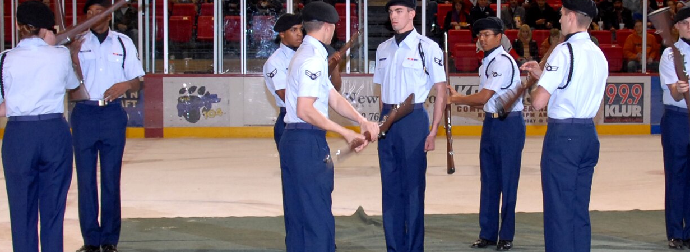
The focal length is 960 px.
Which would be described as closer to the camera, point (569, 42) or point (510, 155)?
point (569, 42)

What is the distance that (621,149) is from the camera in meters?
13.4

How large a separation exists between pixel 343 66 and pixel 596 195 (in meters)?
6.65

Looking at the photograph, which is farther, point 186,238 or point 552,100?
point 186,238

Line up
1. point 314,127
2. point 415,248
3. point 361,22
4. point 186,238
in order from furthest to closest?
point 361,22 → point 186,238 → point 415,248 → point 314,127

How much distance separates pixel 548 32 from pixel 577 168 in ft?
34.9

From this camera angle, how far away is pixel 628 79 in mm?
15344

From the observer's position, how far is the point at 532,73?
5826 millimetres

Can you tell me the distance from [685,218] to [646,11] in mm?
9548

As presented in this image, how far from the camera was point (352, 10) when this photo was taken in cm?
1486

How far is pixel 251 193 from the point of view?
966cm

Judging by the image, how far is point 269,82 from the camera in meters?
6.35

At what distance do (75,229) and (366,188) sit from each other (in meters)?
3.19

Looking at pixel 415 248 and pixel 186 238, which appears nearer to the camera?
pixel 415 248

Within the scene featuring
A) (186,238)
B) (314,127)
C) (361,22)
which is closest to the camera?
(314,127)

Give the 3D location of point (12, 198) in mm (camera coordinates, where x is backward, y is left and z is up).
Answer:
(-5216, 1759, -384)

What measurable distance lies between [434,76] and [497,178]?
3.56 ft

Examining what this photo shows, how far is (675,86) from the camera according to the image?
6.42 metres

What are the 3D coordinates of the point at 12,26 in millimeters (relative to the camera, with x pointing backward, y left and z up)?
(-14834, 4985, 1499)

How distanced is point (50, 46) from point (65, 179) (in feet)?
2.40

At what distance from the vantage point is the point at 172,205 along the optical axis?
8.98 metres

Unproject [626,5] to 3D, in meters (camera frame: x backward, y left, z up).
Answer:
(-16.34, -4.87, 2.08)

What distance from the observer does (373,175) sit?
10.8 m
